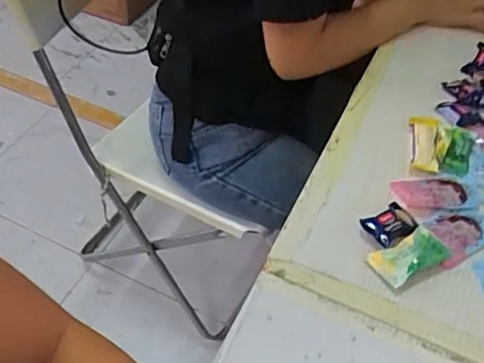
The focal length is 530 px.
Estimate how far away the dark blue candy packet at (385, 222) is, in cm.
50.2
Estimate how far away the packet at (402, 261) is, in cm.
48.3
